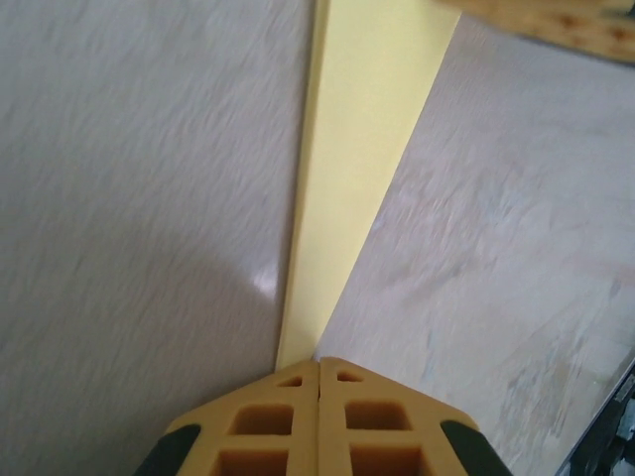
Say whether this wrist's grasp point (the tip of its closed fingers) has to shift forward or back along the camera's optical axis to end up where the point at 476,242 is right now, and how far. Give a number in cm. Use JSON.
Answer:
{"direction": "forward", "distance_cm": 3.5}

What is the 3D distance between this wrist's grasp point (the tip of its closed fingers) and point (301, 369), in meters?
0.01

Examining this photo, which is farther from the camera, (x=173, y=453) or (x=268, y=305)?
(x=268, y=305)

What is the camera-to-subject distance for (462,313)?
0.13 metres

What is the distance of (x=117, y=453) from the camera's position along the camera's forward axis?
0.221ft

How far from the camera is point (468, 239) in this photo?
0.410ft

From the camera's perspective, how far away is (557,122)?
0.15 metres

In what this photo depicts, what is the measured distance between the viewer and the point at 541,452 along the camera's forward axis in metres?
0.24

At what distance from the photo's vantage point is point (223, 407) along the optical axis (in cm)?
7.0

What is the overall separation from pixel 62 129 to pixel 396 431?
0.217 feet

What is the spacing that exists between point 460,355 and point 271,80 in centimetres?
11.8

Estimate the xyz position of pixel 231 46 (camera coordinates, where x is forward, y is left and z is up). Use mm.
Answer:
(64, 14, 31)

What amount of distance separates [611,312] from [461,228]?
230 mm

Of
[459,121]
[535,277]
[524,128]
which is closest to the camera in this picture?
[459,121]

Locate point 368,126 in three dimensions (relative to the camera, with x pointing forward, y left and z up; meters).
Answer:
(0.085, -0.012, 0.024)

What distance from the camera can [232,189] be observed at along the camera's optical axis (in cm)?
7.0

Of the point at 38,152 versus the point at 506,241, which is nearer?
the point at 38,152

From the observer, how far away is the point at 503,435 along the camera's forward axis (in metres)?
0.19

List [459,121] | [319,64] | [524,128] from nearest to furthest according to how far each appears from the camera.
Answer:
[319,64] → [459,121] → [524,128]

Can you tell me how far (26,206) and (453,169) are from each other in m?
0.10

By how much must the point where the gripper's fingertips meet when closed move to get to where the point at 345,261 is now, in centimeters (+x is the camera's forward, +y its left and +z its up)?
(-0.2, -0.7, 2.8)

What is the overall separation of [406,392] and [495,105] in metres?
0.09

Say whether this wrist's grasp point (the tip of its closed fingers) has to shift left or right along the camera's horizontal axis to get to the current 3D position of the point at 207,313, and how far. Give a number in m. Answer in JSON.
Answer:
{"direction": "left", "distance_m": 0.021}

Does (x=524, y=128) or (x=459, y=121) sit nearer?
(x=459, y=121)

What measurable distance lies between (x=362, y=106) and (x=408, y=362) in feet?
0.26

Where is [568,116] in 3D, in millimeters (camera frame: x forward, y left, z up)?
(151, -100, 47)

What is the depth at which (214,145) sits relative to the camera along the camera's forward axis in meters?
0.07
